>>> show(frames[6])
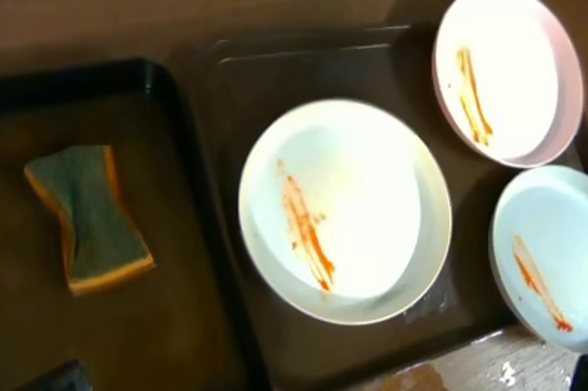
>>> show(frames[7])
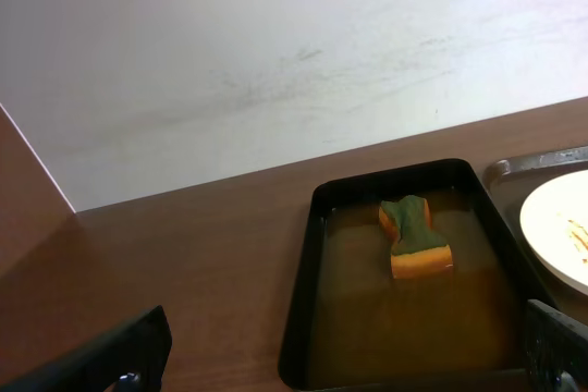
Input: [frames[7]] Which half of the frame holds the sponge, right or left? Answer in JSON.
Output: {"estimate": "right"}
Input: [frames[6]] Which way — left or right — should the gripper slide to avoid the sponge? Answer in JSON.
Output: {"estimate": "right"}
